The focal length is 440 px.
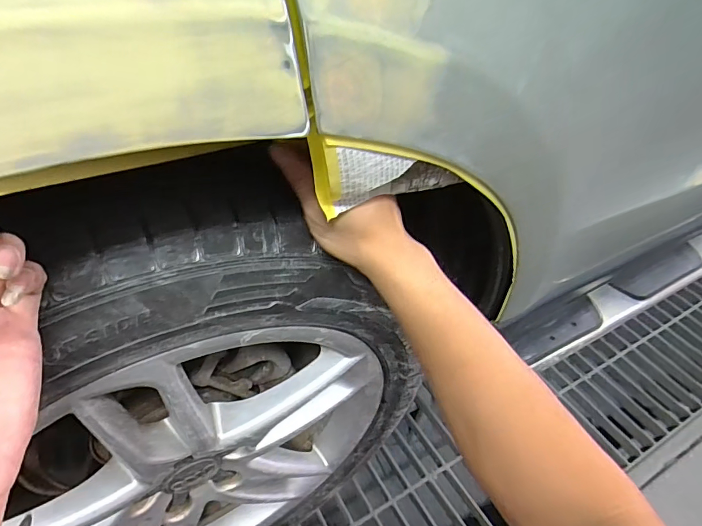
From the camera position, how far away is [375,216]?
0.322m

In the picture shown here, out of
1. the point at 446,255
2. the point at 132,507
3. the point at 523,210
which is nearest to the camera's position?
the point at 523,210

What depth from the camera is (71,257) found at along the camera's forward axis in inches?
10.15

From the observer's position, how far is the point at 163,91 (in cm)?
16.9

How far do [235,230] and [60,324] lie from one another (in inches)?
5.01

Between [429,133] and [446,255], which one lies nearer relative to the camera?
[429,133]

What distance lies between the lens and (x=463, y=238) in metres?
0.649

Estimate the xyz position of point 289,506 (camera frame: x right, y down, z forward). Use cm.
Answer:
(-10.0, 39.2, 69.4)

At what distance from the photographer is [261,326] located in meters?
0.366

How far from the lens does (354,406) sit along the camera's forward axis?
2.096 feet

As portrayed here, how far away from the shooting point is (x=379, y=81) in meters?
0.223

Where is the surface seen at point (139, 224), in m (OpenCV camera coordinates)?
(-0.143, -0.026, 0.284)

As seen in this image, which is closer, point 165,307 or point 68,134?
point 68,134

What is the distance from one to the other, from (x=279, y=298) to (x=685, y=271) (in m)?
0.940

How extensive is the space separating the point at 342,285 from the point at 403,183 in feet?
0.381

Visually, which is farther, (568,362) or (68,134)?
(568,362)

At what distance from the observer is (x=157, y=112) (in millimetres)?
173

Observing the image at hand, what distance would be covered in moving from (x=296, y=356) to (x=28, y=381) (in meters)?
0.407

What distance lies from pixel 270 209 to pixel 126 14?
0.637 ft

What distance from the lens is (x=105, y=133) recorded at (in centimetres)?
16.8

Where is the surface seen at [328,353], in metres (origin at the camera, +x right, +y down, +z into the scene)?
(-0.027, 0.105, 0.502)

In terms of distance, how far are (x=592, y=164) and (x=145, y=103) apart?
0.908 m

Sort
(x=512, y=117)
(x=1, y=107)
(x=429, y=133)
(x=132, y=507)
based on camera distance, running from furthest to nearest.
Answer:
(x=132, y=507) → (x=512, y=117) → (x=429, y=133) → (x=1, y=107)
